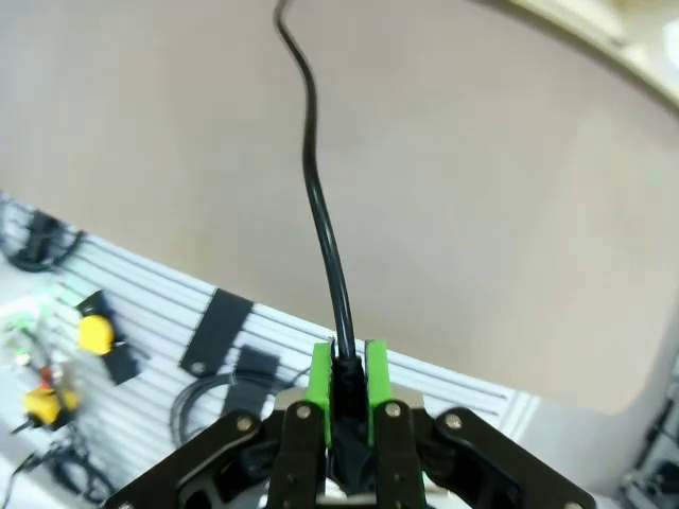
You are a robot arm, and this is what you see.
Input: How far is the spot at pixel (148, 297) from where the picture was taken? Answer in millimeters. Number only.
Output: 527
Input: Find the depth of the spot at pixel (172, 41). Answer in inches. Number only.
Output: 14.3
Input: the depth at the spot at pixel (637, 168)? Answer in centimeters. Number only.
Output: 36.3
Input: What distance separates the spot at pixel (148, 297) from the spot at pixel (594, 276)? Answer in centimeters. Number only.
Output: 60.3
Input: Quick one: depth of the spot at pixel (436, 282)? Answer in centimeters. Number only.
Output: 37.8
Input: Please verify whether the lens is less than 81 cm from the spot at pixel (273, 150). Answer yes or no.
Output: yes
